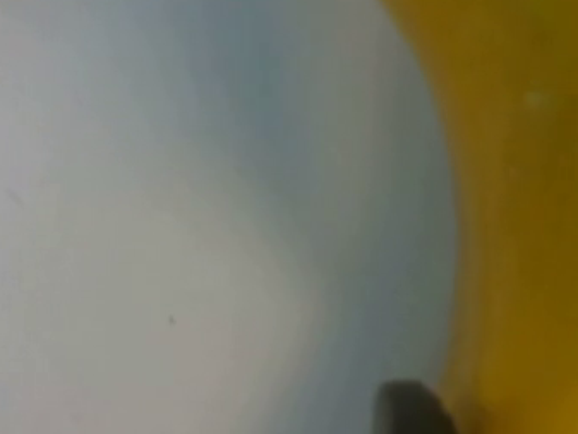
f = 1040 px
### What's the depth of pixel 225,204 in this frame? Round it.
The depth is 6 inches.

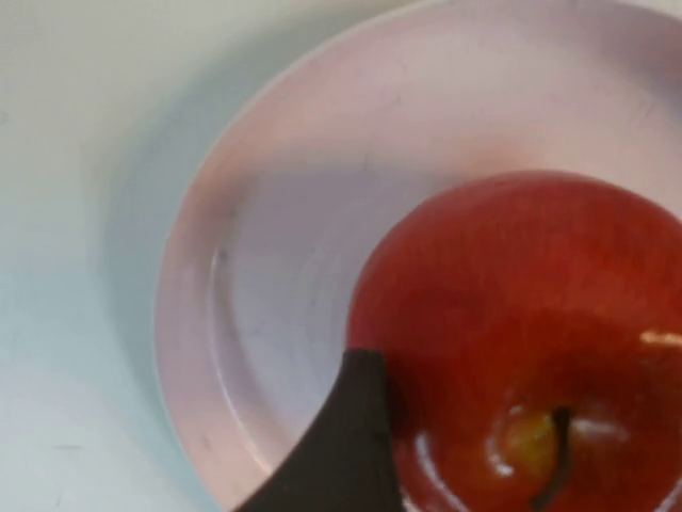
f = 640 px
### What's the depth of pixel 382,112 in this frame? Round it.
The depth is 7 inches.

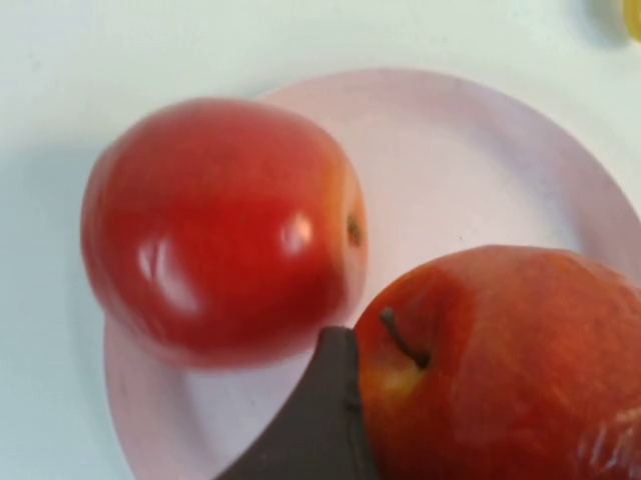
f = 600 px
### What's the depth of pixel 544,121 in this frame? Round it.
The depth is 9 inches.

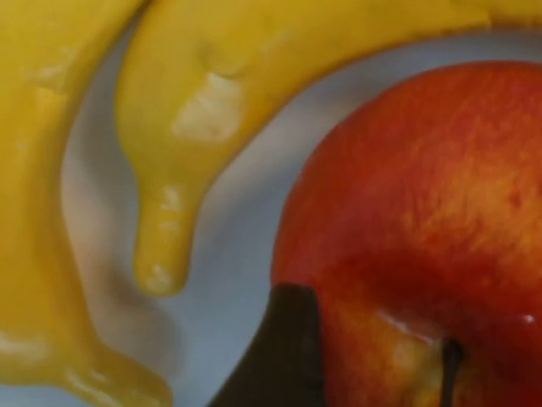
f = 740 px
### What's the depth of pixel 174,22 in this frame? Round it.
The depth is 6 inches.

